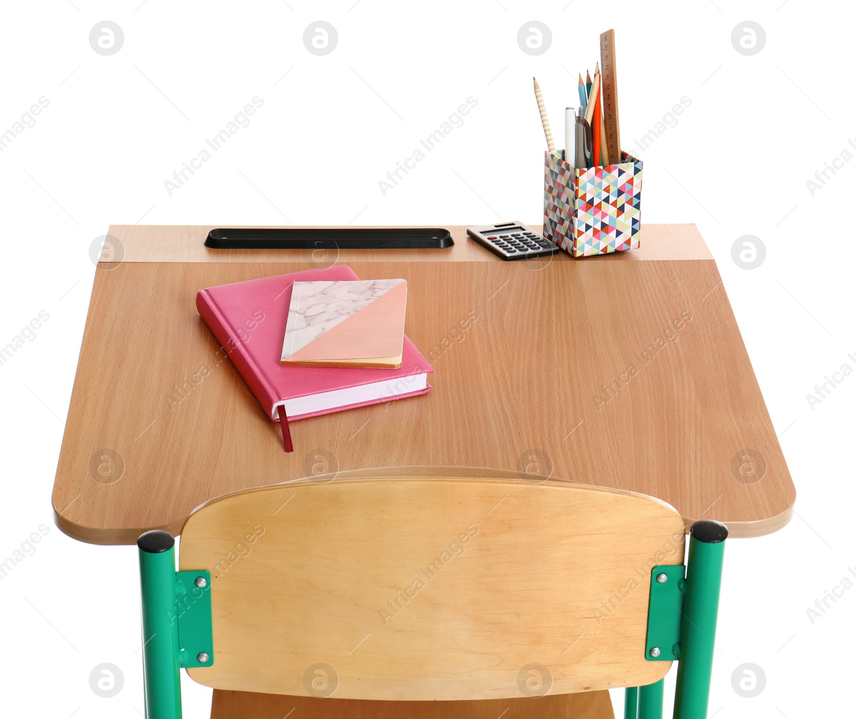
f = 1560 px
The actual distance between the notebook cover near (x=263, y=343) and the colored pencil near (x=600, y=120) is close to 42cm.
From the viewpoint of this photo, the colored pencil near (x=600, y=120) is 157cm away.
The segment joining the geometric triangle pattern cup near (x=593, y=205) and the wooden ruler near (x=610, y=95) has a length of 11cm.
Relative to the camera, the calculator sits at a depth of 164cm.
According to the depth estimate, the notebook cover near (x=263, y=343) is 141cm from the camera.
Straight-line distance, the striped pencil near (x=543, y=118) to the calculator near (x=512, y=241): 13cm.
